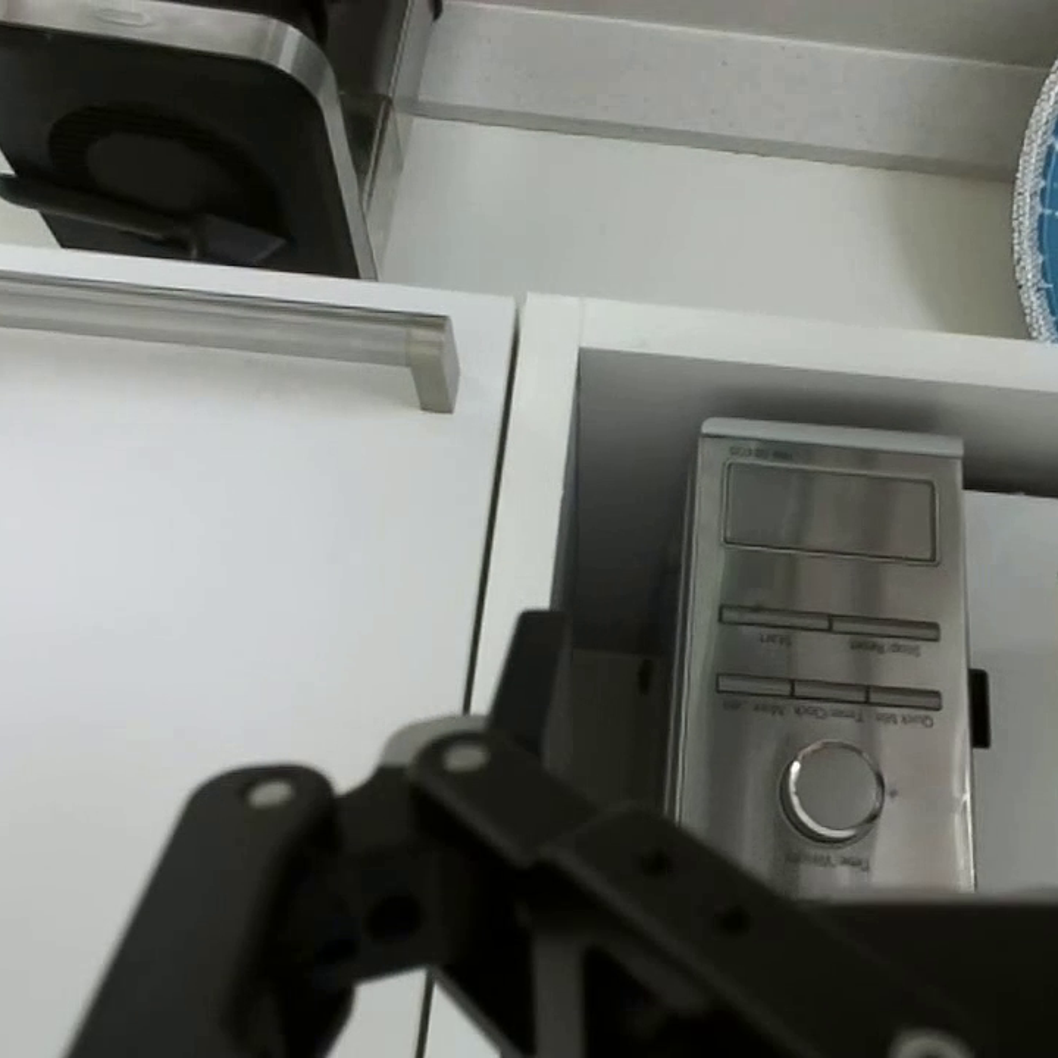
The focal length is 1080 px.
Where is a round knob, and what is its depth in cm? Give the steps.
Location: (832, 791)
Edges: (831, 741), (831, 845)
Span in pixels = 845 − 741 = 104 px
Physical span ≈ 2.9 cm
Depth = focal length × physical span ÷ span in pixels = 1080 × 2.9 ÷ 104 = 30.1 cm
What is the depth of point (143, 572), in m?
0.314
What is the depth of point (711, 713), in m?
0.320
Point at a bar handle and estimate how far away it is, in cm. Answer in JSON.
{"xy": [146, 316], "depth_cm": 30.6}
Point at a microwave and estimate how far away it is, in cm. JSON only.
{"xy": [1019, 763], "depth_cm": 34.7}
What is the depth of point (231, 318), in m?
0.307
